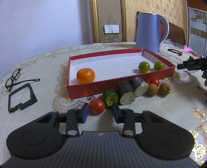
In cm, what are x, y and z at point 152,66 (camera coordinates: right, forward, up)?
(18.1, 30.4, 5.7)

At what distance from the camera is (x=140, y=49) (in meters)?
0.378

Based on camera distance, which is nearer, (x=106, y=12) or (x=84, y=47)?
(x=84, y=47)

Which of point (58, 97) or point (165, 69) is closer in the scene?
point (58, 97)

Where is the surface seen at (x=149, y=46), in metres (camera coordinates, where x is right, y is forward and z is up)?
(0.263, 0.453, 0.193)

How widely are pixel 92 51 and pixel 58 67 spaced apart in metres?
0.201

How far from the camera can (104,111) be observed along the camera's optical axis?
0.163m

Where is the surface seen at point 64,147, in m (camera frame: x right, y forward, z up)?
(-0.022, 0.044, -0.039)

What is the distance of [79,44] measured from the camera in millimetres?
908

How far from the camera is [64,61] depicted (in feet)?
1.280

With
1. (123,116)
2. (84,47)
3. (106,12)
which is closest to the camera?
(123,116)

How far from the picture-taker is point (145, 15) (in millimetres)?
379

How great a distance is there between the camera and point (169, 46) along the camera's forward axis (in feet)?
2.207

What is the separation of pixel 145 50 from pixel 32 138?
1.445ft

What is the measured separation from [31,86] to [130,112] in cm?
28.7

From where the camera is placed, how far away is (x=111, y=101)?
0.160m

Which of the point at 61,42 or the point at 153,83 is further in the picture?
the point at 61,42

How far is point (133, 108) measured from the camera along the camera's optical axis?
0.535 ft

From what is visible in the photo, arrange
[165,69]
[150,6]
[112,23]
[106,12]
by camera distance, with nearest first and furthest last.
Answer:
[165,69], [106,12], [112,23], [150,6]

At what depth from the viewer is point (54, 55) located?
49.0 centimetres

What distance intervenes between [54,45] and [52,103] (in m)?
0.812

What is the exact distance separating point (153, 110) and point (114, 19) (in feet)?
3.189

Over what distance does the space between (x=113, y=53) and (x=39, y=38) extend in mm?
773
